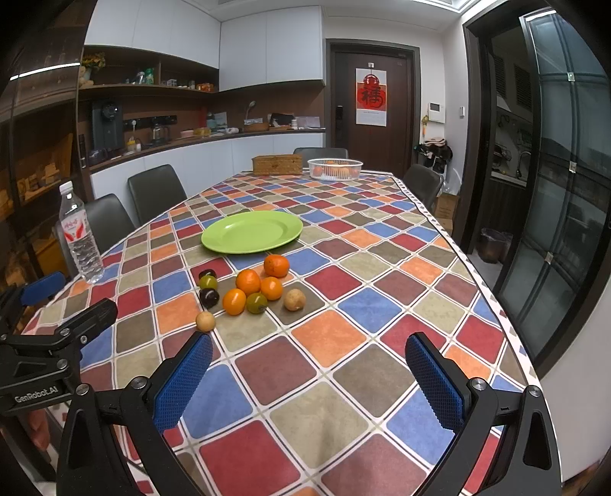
Say the depth of the point at (445, 276). Answer in feet. Answer: 1.2
Distance of the point at (357, 110) relative to the point at (491, 277)? Answer in feet. Answer: 6.9
Work out how far the point at (487, 252) is from the camera's viewpoint. Answer in feet. Answer: 5.5
distance camera the point at (422, 248)
Answer in feet. Answer: 1.5
